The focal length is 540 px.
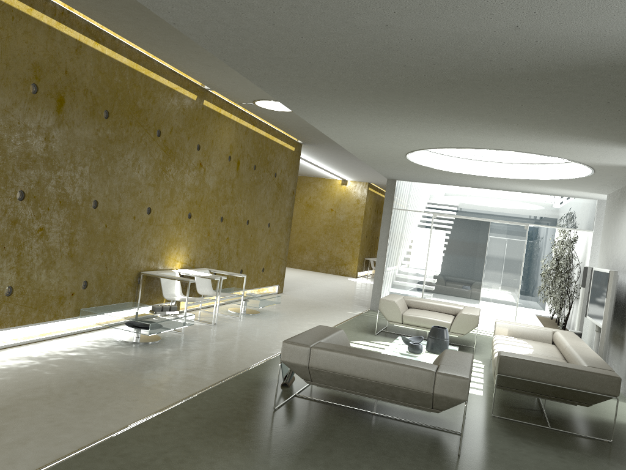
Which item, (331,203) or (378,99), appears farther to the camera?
(331,203)

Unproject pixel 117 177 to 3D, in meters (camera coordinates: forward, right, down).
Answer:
(6.29, -2.27, -0.67)

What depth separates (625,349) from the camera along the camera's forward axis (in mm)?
6711

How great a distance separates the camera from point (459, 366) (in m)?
4.26

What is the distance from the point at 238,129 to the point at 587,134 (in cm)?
554

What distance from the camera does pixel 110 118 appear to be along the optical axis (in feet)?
19.9

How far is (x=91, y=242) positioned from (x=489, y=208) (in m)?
7.38

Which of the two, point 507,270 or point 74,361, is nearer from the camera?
point 74,361

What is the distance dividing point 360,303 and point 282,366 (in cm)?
687

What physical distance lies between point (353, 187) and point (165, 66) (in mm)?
12243

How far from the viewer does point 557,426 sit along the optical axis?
4.96 metres

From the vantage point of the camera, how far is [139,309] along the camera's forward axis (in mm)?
6335

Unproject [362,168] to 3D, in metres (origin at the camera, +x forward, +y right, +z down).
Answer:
(14.89, 1.35, -1.82)

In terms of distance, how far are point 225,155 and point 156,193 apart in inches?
74.7

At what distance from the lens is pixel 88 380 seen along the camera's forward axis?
4.53 m

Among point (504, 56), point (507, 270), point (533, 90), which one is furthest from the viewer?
point (507, 270)

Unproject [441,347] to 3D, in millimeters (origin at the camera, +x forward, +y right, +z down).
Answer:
(6476, 1530, 1347)

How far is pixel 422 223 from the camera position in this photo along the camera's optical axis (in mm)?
10842

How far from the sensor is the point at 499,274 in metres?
10.3

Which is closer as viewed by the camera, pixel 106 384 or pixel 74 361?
pixel 106 384

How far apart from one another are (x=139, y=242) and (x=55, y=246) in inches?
53.9

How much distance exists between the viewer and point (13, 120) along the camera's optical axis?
192 inches

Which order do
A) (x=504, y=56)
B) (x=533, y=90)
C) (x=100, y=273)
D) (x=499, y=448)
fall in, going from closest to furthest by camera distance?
(x=504, y=56), (x=533, y=90), (x=499, y=448), (x=100, y=273)
